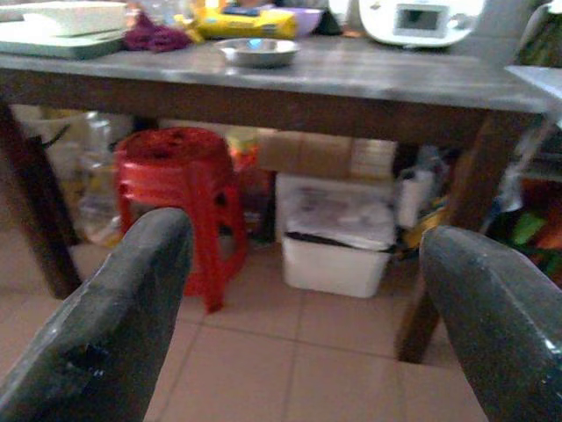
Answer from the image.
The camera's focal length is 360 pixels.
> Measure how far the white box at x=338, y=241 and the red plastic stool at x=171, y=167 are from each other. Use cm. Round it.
49 centimetres
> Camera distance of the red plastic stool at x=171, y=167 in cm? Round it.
86 centimetres
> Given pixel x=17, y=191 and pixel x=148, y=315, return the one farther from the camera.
pixel x=17, y=191
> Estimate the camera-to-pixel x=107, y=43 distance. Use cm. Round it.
69 centimetres
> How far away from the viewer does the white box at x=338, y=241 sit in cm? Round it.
101 centimetres
